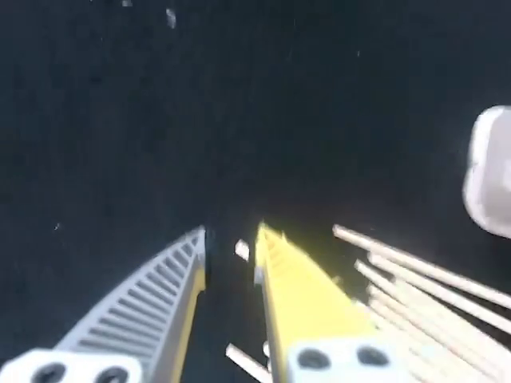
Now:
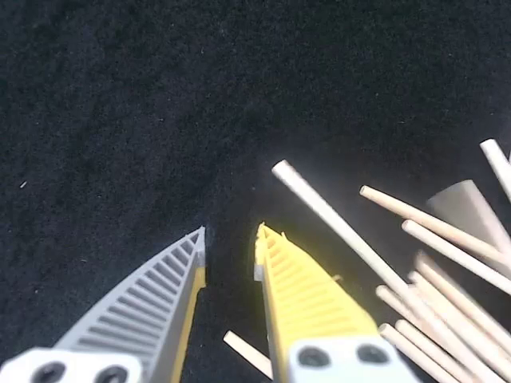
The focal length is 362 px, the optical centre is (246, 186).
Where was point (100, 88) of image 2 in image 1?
[117, 146]
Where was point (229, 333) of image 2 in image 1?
[230, 345]
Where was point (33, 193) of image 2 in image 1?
[65, 236]
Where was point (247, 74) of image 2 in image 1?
[239, 129]
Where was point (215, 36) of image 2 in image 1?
[211, 98]
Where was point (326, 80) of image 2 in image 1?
[305, 131]
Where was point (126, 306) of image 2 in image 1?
on the gripper
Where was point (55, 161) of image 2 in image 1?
[82, 208]
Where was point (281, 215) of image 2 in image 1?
hidden
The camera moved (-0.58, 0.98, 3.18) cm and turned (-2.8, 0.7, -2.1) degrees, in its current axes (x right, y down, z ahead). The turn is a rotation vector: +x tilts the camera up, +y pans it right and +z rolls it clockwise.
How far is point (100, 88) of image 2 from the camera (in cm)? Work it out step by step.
In image 1: (117, 146)
Lens distortion: small
With the camera's turn undone = (117, 146) rotated by (2.8, -0.7, 2.1) degrees = (113, 123)
Parallax in y = 123 - 88 = 35 px
Pixels from centre = 123 - 186 = -63 px
Depth = (focal length × move down - pixels from centre × move ahead) / parallax = (362 × 0.98 - (-63) × 3.18) / 35 = (354.76 - (-200.34)) / 35 = 555.1 / 35 = 15.9 cm
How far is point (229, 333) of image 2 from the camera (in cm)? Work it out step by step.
In image 1: (230, 345)
Lens distortion: small
With the camera's turn undone = (230, 345) rotated by (2.8, -0.7, 2.1) degrees = (221, 324)
Parallax in y = 324 - 333 = -9 px, too small to triangulate
Estimated depth ≈ 15.4 cm
